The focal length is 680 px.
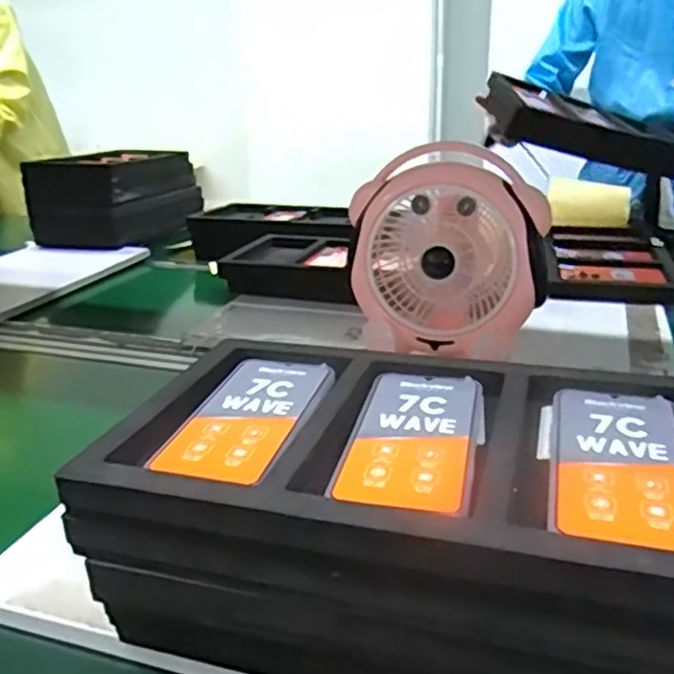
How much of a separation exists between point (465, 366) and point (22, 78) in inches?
77.45

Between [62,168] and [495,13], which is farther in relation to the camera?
[495,13]

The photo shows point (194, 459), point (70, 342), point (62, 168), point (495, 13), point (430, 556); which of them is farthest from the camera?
point (495, 13)

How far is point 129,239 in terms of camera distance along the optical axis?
1.573 meters

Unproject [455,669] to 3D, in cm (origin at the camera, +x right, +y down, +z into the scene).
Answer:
(6.2, 17.5, 35.7)

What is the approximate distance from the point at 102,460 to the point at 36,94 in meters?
2.033

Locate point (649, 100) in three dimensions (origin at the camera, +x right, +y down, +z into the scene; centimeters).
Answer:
(67.1, -50.8, 145.6)

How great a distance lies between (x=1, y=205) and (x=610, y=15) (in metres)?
1.819

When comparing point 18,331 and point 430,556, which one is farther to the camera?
point 18,331

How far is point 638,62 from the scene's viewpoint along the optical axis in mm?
1460

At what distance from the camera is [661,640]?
304mm

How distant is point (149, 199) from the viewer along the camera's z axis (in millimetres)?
1633

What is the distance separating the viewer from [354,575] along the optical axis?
348mm

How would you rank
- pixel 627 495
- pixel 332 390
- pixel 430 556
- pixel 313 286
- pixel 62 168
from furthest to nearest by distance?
pixel 62 168
pixel 313 286
pixel 332 390
pixel 627 495
pixel 430 556

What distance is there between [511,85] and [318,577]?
1.183m

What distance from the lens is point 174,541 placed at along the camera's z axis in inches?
15.20

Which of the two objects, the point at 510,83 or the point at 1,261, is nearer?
the point at 510,83

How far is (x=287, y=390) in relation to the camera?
1.633ft

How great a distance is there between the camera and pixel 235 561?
1.219 ft

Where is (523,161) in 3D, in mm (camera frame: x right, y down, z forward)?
(414, -388, 1504)

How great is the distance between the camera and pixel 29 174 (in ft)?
4.841

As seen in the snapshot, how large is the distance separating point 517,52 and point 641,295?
134.6cm

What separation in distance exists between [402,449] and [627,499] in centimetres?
12.8
